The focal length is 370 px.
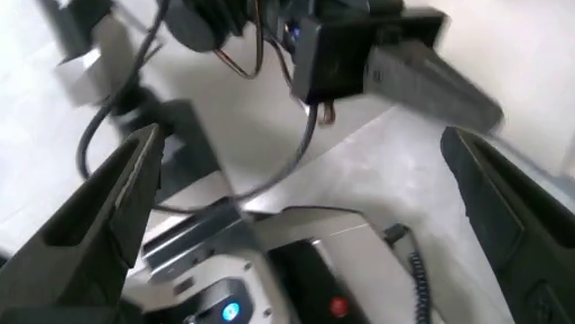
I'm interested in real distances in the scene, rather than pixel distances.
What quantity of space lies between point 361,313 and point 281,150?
49.0 cm

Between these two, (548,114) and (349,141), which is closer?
(548,114)

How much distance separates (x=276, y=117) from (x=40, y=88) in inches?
19.39

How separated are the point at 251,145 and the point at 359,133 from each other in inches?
12.49

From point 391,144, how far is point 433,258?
1.042 feet

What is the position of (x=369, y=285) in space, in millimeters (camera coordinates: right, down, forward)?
(137, 206, 633)

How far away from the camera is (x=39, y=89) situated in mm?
667

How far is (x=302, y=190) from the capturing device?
3.412 feet

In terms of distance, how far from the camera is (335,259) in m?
0.68

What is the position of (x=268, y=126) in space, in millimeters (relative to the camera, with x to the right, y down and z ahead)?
(-48, -90, 917)

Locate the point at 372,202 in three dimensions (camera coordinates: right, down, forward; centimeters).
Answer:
(21.3, 10.0, 93.8)

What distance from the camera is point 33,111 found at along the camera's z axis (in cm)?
68.9

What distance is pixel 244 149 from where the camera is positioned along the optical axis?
0.95m

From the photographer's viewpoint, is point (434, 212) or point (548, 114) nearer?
point (548, 114)

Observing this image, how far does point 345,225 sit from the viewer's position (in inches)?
27.41

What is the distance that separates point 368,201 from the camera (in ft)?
3.10

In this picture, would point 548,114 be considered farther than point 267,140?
No

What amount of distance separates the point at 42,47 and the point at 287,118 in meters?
0.53

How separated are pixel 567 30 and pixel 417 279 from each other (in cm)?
41.5

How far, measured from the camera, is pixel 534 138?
680mm

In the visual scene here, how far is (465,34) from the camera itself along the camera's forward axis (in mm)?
665
